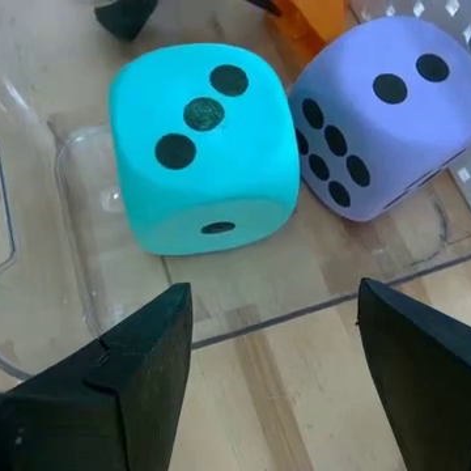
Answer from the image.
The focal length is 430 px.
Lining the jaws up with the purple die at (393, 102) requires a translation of 2 inches to the right and 2 inches up.
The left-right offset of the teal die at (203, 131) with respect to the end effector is 1 inch to the left.
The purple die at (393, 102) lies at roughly 8 inches from the camera.
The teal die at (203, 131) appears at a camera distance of 7 inches.
